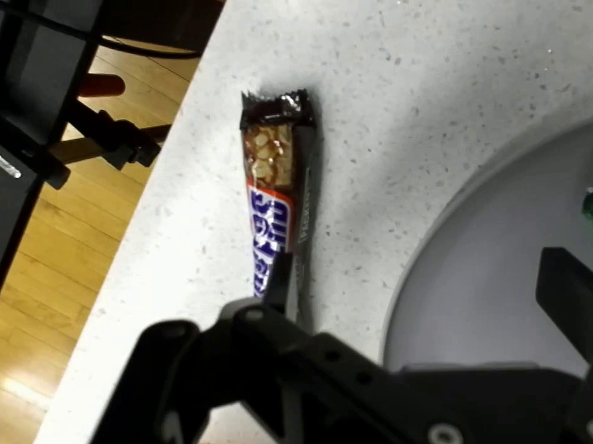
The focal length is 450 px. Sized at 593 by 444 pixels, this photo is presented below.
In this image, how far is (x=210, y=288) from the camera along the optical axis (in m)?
0.24

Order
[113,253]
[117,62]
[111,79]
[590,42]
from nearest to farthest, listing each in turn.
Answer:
[590,42] < [111,79] < [117,62] < [113,253]

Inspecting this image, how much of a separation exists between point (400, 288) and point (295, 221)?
5.9 centimetres

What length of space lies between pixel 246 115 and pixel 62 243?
1.24 meters

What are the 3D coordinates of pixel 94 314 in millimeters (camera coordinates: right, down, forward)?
(-112, 52, 263)

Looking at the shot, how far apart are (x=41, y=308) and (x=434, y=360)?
138.7 cm

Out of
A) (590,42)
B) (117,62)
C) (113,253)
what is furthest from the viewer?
(113,253)

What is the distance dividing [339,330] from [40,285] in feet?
4.34

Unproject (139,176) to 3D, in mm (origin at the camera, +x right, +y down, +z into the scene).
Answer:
(-396, -117, 1184)

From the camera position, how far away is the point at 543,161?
18.8 cm

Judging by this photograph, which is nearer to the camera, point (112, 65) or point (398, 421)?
point (398, 421)

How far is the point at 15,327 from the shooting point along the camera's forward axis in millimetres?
1389

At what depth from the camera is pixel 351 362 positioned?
8.7cm

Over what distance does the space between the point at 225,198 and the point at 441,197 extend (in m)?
0.11

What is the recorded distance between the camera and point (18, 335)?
4.584 ft

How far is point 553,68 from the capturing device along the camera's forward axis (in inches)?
7.34

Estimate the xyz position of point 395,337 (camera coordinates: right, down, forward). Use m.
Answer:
(0.050, 0.058, 0.223)

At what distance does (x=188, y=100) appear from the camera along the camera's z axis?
0.22 m

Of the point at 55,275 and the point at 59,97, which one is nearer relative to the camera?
the point at 59,97

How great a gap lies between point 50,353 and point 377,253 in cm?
144.7

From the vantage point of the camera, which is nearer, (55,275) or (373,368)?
(373,368)

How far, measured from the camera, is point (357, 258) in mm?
227

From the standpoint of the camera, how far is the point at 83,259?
1.28 metres
